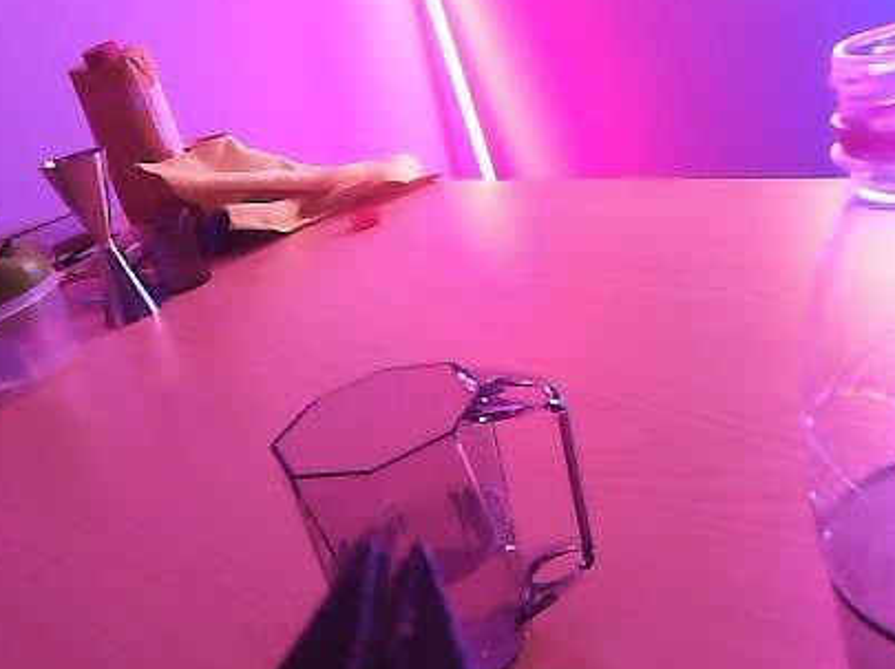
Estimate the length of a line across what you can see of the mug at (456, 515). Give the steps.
Actual span: about 11.6 cm
Edge pixels: (396, 370), (516, 657)
Apparent span = sqrt((516 - 396)^2 + (657 - 370)^2) = 311 px
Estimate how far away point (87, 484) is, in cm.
63.4
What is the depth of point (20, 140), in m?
1.84
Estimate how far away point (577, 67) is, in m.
2.47
